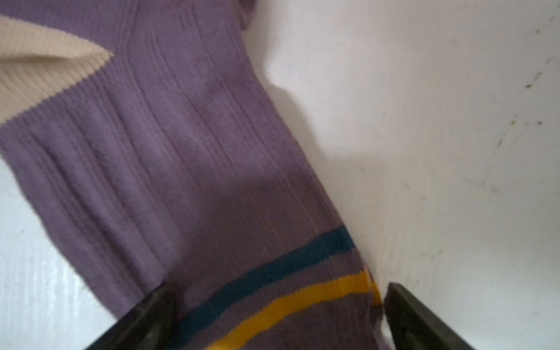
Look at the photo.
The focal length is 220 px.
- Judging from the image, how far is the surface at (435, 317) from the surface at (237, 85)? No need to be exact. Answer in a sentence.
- It comes to 4 inches.
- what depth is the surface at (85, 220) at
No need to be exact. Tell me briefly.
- Roughly 3 inches from the viewpoint.
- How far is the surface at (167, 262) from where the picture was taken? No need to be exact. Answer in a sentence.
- The depth is 4 inches.
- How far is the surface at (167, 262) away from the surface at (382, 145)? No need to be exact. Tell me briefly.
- Close to 4 inches.
